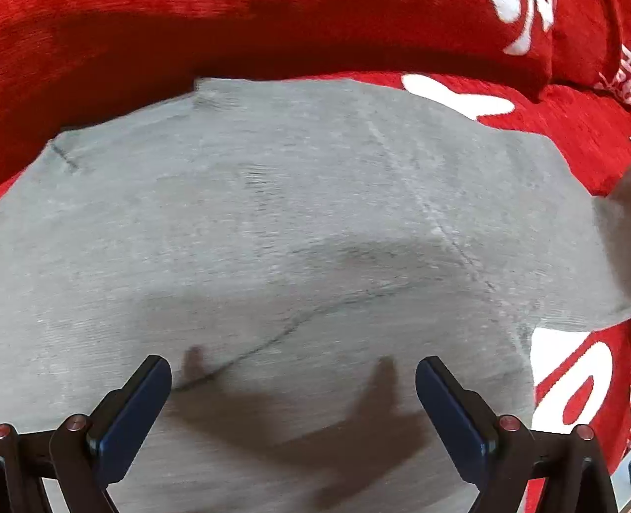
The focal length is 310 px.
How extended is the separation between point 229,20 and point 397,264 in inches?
7.64

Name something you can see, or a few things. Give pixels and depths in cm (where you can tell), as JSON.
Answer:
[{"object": "grey knitted garment", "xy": [269, 230], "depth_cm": 15.4}, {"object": "red sofa cover", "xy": [141, 22]}]

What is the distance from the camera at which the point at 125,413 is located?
6.9cm

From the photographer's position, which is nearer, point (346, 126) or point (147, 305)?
point (147, 305)

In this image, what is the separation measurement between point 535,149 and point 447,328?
0.635 ft

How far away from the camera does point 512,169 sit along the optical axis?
0.202 meters

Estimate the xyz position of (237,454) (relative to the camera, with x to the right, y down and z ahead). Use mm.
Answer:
(-36, 94, 121)

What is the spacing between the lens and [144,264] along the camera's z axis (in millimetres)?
140

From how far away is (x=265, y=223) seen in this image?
15.5 cm

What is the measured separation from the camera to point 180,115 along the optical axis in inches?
7.05

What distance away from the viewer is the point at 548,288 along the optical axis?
170 millimetres

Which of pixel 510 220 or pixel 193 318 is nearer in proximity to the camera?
pixel 193 318

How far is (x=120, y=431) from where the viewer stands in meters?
0.064

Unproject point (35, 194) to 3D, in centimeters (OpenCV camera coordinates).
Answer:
(-21.2, -5.2, 15.6)

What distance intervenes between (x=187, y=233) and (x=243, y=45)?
153 mm

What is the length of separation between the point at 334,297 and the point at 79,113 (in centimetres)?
25.4

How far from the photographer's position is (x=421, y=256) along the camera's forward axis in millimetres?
157
